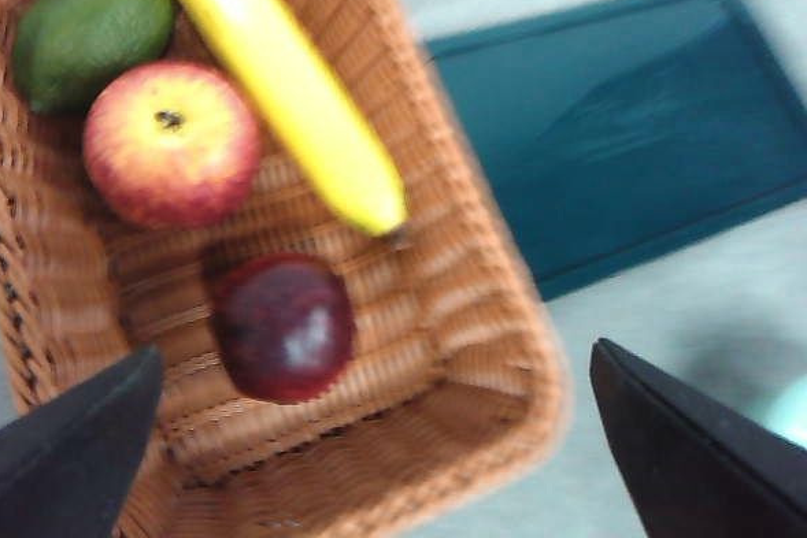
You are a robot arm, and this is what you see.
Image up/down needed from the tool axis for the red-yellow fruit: up
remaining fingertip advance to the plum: 98 millimetres
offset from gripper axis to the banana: left: 52 millimetres, up: 36 millimetres
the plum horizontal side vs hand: left
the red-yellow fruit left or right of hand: left
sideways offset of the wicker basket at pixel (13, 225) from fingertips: left: 138 millimetres
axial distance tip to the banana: 184 millimetres
